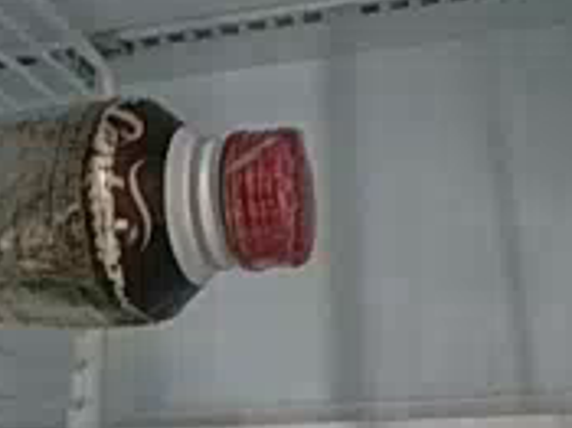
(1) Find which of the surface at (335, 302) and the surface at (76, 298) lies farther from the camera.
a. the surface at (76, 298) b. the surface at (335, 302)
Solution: b
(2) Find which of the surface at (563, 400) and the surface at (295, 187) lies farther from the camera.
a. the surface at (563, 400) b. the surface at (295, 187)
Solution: a
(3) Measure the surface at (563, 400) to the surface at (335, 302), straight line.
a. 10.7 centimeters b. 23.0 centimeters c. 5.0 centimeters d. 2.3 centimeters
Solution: a
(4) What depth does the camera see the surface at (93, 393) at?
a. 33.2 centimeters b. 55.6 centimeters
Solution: a
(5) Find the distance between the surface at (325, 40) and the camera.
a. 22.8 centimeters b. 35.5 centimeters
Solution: b
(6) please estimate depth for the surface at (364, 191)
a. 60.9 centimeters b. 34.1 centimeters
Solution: b
